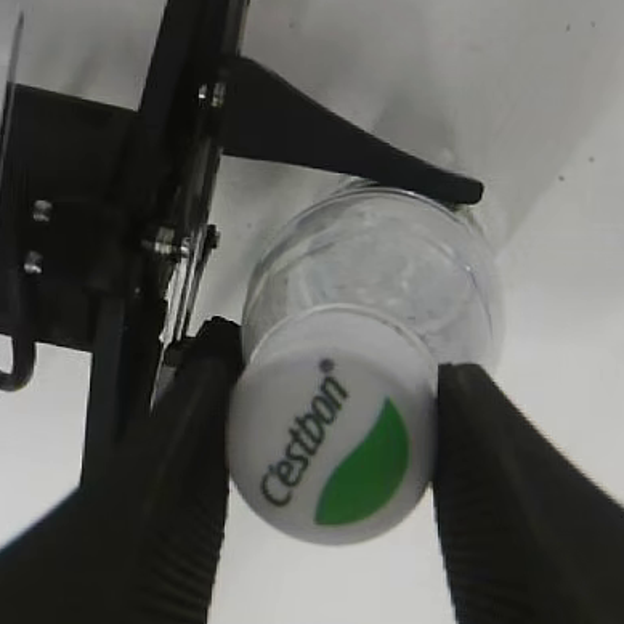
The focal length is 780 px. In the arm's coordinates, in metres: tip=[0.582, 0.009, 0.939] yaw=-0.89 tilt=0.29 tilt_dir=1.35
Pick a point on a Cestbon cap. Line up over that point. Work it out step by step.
Cestbon cap: pixel (329, 445)
Going straight down, the gripper lands at: (334, 423)
Offset right in the image ≈ 0.001 m
Offset up in the image ≈ 0.002 m
Image right, in the arm's axes = (cos(yaw), sin(yaw)) = (cos(-0.89), sin(-0.89)) = (0.629, -0.777)
Image up, in the arm's axes = (-sin(yaw), cos(yaw)) = (0.777, 0.629)
Move = offset right × image right + offset up × image up = 0.001 × (0.629, -0.777) + 0.002 × (0.777, 0.629) = (0.002, 0.000) m
Target = tip + move = (0.582, 0.009) + (0.002, 0.000) = (0.584, 0.009) m
Length of the move = √(0.002² + 0.000²) = 0.002 m
Lined up before moving (within 0.02 m)? 0.002 < 0.02, so yes
